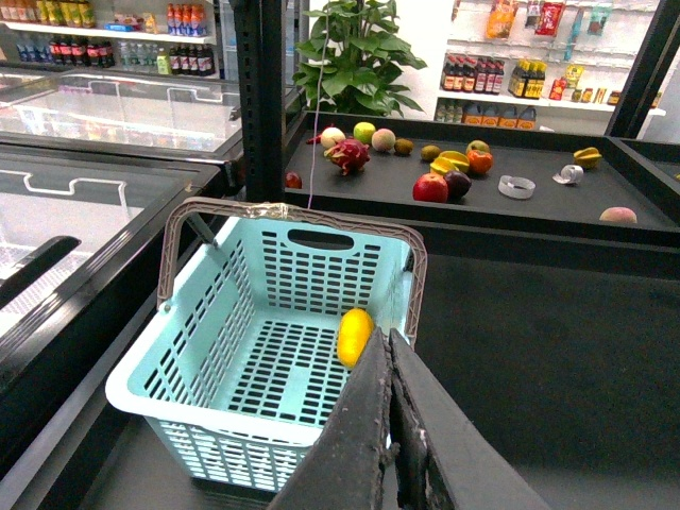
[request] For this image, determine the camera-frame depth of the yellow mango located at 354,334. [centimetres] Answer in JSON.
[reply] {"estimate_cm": 66.2}
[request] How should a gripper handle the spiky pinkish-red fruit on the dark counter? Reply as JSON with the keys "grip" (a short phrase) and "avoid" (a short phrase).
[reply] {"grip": "gently around the round body", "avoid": "squeezing hard or pulling on the spikes"}
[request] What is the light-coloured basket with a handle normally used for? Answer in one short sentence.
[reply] It is normally used for carrying groceries while shopping.
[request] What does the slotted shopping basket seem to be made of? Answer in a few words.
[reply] Moulded plastic
